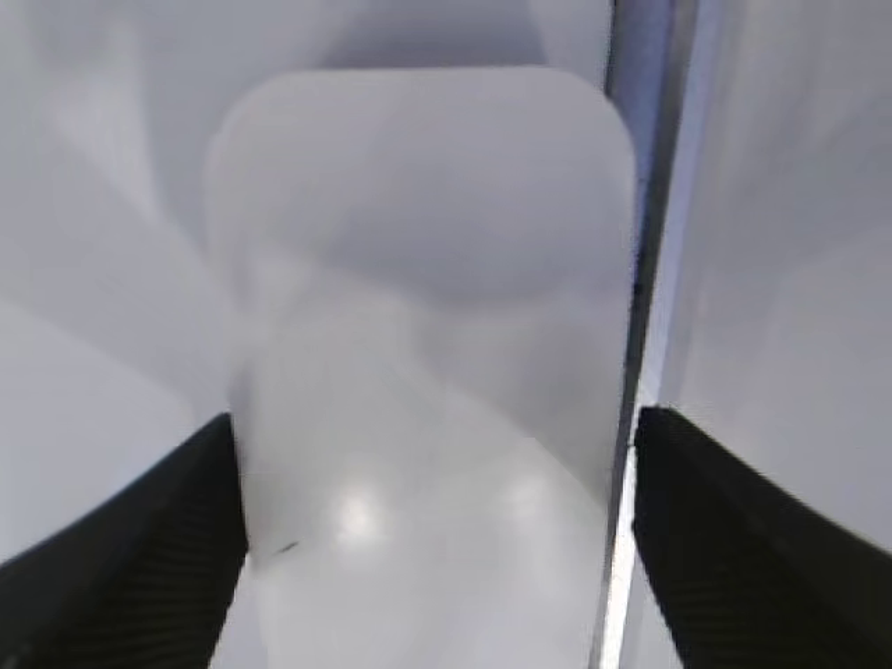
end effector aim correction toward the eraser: 0.3 cm left, 2.0 cm up
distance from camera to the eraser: 11.3 cm
